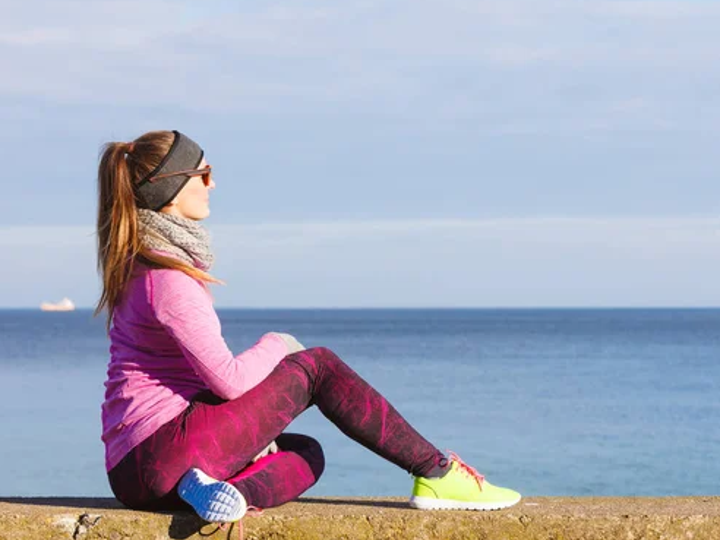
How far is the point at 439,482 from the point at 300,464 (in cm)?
53

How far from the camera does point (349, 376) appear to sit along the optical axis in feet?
13.4

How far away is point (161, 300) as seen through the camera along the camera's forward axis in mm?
3774

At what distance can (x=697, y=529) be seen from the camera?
400 centimetres

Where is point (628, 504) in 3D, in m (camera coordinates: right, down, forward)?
(1.06, 0.93, 4.41)

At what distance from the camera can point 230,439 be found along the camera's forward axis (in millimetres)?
3929

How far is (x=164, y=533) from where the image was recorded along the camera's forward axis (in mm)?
3877

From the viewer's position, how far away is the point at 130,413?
392 cm

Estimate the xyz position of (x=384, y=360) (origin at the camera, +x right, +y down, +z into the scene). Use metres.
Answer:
(1.10, 4.15, 50.74)

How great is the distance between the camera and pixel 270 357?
396cm

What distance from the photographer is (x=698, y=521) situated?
13.1ft

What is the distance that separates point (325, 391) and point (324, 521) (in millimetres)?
471

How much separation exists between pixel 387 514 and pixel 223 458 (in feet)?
2.05

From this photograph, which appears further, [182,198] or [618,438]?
[618,438]

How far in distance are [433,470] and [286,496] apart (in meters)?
0.56

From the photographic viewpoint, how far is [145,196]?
13.2 ft

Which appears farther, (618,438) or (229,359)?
(618,438)

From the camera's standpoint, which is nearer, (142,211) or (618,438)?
(142,211)

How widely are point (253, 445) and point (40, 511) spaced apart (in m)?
0.82

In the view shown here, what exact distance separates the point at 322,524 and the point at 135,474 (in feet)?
2.24

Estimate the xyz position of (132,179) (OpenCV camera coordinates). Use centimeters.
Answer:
(-83, -33, 403)
